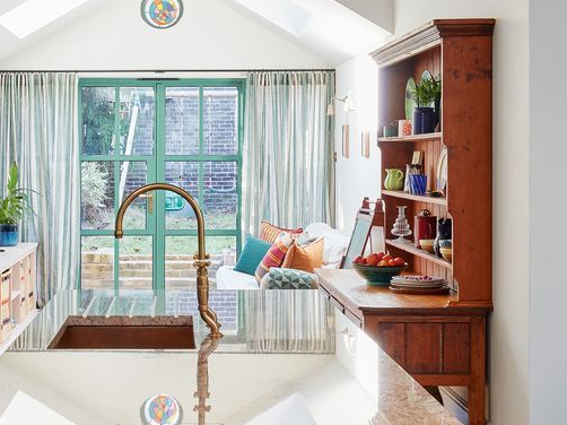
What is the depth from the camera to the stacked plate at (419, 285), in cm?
461.3
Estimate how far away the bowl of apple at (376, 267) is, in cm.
487.5
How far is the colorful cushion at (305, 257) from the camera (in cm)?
729.3
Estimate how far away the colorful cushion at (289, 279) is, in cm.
651.6
